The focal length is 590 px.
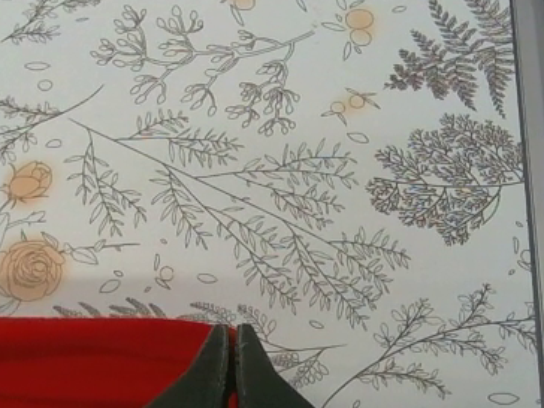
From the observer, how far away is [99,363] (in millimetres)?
222

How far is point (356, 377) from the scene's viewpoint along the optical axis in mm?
222

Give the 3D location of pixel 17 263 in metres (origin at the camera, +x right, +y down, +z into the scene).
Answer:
(-0.105, 0.024, 0.235)

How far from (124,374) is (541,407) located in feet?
0.523

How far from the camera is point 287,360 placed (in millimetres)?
223

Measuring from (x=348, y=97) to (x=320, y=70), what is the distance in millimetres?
18

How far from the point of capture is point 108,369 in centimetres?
22.1

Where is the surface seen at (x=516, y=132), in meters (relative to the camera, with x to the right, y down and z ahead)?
(0.105, -0.030, 0.263)

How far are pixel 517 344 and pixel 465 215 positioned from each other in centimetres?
5.5

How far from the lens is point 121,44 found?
27.6 cm

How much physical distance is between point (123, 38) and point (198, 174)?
7.8 centimetres

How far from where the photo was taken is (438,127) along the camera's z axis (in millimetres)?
263

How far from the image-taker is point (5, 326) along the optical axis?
0.226 meters

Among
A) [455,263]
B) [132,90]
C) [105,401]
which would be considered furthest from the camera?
[132,90]

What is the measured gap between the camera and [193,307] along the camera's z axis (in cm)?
23.0

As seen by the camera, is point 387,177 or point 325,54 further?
point 325,54

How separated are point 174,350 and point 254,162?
86 millimetres

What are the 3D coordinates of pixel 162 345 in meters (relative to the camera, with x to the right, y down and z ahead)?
(-0.043, 0.056, 0.225)

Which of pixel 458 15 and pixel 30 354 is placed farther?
pixel 458 15

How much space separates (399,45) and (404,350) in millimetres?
139

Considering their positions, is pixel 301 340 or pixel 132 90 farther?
pixel 132 90

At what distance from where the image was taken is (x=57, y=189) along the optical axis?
9.76 inches

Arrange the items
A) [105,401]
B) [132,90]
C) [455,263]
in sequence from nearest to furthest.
[105,401] < [455,263] < [132,90]
